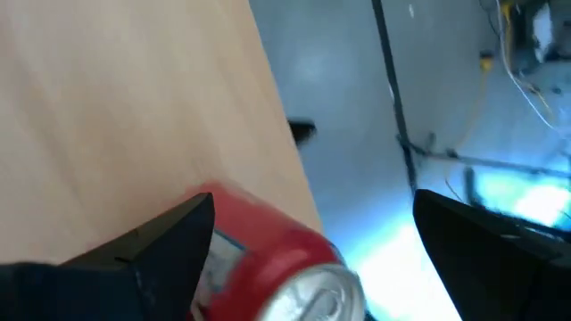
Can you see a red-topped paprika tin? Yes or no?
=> No
Is the red can at (267, 259) right of the gripper or left of it? (Use "NOT_FOUND" if it's out of view.)
=> That's left.
